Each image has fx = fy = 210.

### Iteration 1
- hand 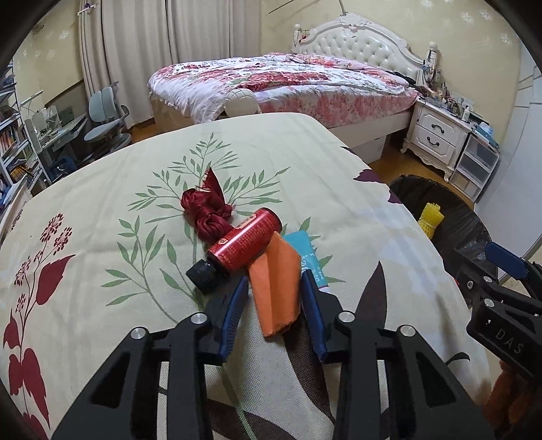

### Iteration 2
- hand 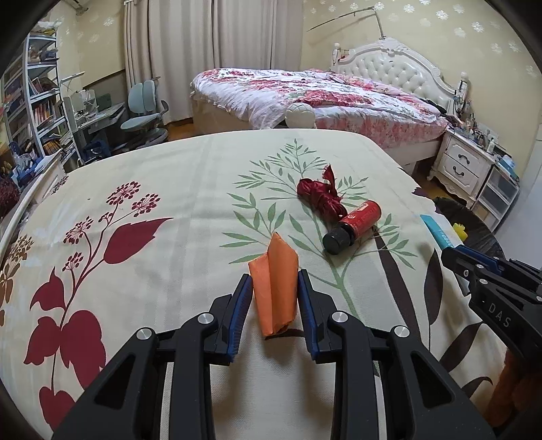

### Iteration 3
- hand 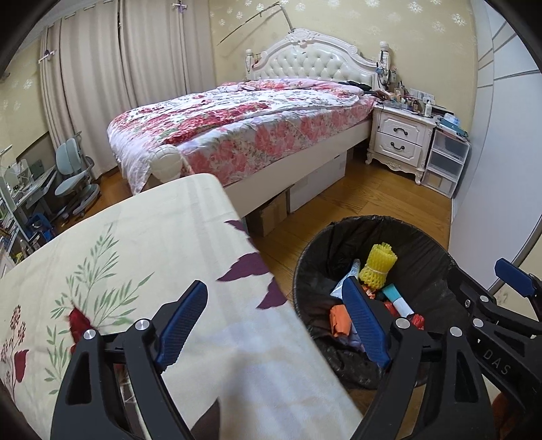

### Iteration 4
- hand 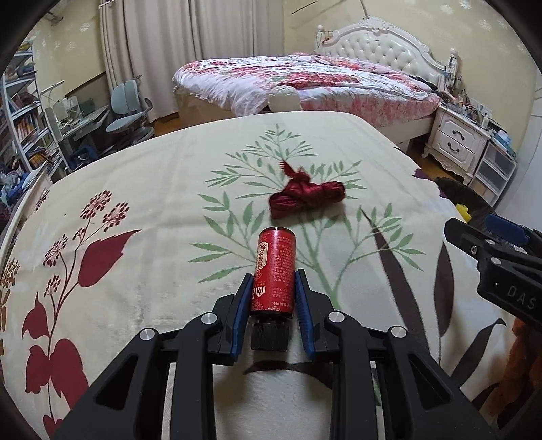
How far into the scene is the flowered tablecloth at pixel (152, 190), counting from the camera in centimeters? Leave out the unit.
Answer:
20.3
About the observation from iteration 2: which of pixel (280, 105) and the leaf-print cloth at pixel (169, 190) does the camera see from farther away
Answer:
pixel (280, 105)
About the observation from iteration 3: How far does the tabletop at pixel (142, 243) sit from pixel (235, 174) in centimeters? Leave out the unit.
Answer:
53.8
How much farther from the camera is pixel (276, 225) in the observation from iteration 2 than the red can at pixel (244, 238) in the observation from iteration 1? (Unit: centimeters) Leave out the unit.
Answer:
6.4
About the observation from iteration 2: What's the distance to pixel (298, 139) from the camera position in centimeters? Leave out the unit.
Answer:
34.4
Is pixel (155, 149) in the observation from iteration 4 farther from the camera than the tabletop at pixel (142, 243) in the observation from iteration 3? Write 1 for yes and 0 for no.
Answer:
1
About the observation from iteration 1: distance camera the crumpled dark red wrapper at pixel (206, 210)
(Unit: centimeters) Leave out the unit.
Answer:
15.1
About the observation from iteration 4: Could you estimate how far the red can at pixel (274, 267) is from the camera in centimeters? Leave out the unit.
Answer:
10.9
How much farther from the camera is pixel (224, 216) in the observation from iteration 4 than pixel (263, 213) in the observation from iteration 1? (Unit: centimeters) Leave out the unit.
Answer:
3.0
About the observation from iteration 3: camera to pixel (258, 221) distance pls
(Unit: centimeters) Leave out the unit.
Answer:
100.4
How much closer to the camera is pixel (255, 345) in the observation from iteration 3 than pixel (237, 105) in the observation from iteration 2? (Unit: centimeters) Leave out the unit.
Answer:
58.8
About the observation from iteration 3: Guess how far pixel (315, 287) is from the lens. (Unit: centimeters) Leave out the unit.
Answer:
28.4
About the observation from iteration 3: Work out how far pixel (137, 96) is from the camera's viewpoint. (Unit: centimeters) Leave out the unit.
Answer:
183.9
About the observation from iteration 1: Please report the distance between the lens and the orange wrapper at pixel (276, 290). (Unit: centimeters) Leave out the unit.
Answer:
11.0
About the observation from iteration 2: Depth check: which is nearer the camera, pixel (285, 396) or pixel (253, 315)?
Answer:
pixel (285, 396)
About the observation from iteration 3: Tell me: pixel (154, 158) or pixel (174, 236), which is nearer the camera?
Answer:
pixel (174, 236)
